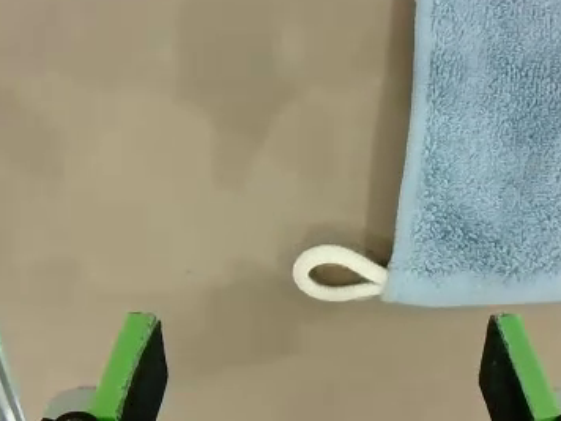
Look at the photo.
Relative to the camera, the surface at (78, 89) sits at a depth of 169 mm.
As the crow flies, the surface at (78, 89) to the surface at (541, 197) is 155 mm.
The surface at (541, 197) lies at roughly 177 mm from the camera.
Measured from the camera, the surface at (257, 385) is 209 mm away.
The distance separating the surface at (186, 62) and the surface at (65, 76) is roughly 40 mm.
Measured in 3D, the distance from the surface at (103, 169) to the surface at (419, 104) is 102 mm.
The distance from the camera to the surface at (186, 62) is 166 mm.
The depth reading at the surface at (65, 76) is 168 mm.
